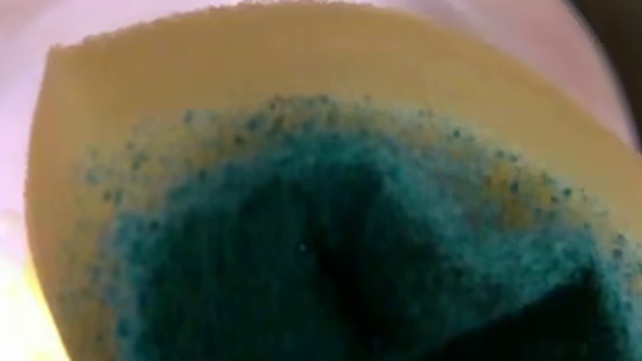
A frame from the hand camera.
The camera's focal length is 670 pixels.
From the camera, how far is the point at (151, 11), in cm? It's roughly 14.3 cm from the lens.
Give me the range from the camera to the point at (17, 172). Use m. About 0.142 m from the camera.
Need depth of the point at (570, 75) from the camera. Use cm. The depth is 17.9 cm.
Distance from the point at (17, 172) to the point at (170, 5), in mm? approx 48 mm
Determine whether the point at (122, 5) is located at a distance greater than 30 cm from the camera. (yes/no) No
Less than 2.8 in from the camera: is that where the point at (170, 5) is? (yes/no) No
